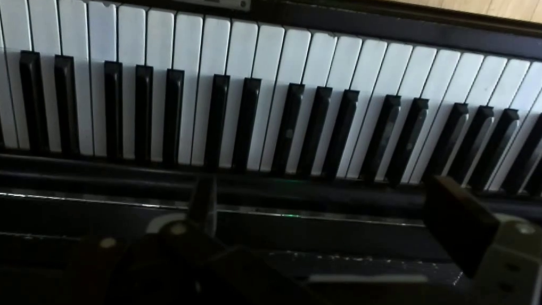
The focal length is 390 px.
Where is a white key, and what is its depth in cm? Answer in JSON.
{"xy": [217, 26], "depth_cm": 33.3}
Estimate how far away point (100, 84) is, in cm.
35.1
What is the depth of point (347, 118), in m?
0.372
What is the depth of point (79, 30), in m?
0.328
